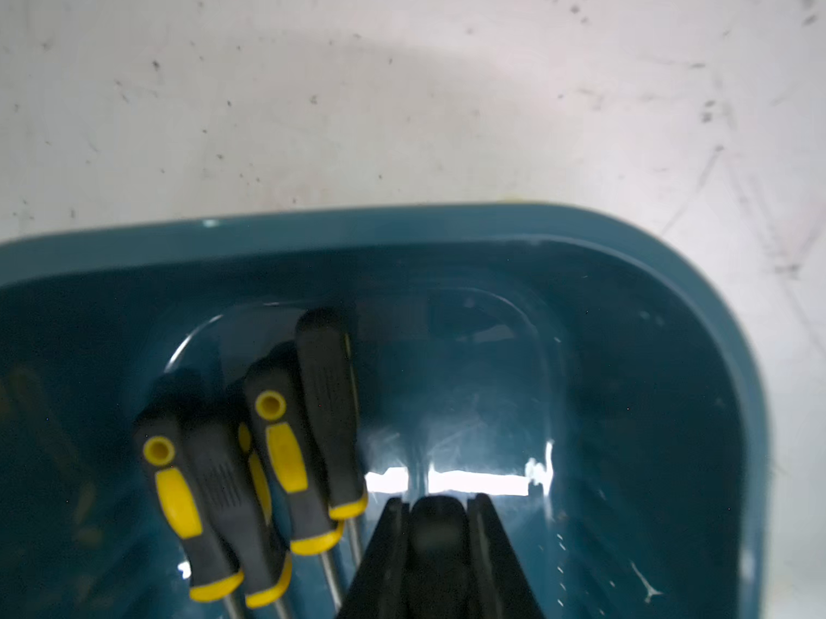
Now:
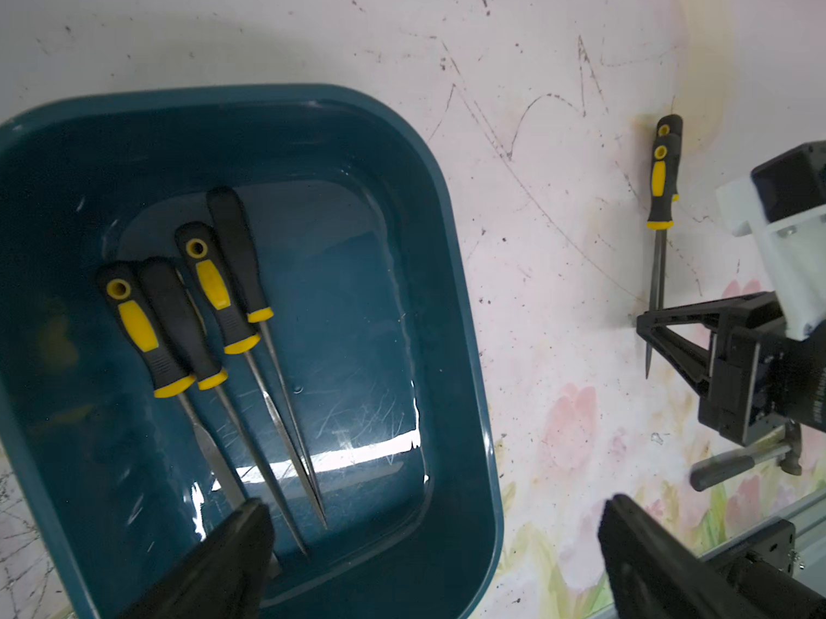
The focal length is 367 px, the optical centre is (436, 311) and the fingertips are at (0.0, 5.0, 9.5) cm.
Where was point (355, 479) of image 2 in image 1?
out of view
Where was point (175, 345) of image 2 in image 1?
[224, 533]
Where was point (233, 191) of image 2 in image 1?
[340, 315]
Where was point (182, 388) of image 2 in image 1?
[229, 589]
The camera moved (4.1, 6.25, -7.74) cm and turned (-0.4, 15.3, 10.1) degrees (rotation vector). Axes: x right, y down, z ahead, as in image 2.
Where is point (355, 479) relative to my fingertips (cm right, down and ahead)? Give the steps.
Same point in image 1: out of view, so can't triangulate
Depth by eye ≈ 22.4 cm
Right of the camera ≈ -5.0 cm
Down from the camera ≈ 9.7 cm
From the fingertips = (right, down, depth) - fingertips = (-5.0, 9.7, 22.4) - (0.0, 5.0, 9.5) = (-5.0, 4.7, 12.9) cm
If I closed now, would that point be between the fingertips? no
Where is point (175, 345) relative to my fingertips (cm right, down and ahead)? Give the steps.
Same point in image 1: (224, 533)
Lens distortion: small
Without the rotation = (224, 533) rotated by (0.4, -15.3, -10.1) degrees = (124, 626)
Shift in y = 626 - 345 = 281 px
Pixels from centre = 626 - 311 = 315 px
Depth = (focal length * move down - pixels from centre * move ahead) / shift = (367 * 6.25 - 315 * (-7.74)) / 281 = (2293.75 - (-2438.1)) / 281 = 4731.85 / 281 = 16.8 cm
Right of the camera = (x - centre x) * depth / focal length = (175 - 436) * 16.8 / 367 = -11.9 cm
Down from the camera = (y - centre y) * depth / focal length = (345 - 311) * 16.8 / 367 = 1.6 cm
From the fingertips = (right, down, depth) - fingertips = (-11.9, 1.6, 16.8) - (0.0, 5.0, 9.5) = (-11.9, -3.4, 7.3) cm
If I closed now, would that point be between the fingertips? no
